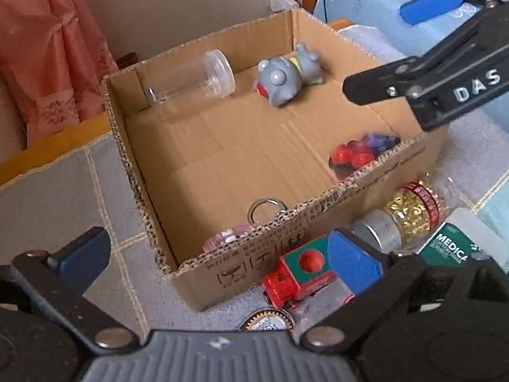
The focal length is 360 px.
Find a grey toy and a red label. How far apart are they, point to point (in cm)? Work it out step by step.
Grey toy: at (281, 80), depth ≈ 35.1 cm
Red label: at (412, 187), depth ≈ 25.2 cm
Difference in the image plane ≈ 13.3 cm
Depth difference = 35.1 - 25.2 = 9.9 cm
Straight-line distance = √(difference in the image plane² + depth difference²) = √(13.3² + 9.9²) = 16.6 cm
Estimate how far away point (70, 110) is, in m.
0.675
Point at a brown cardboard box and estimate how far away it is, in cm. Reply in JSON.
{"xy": [198, 169], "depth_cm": 32.5}
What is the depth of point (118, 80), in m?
0.369
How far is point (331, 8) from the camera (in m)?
0.963
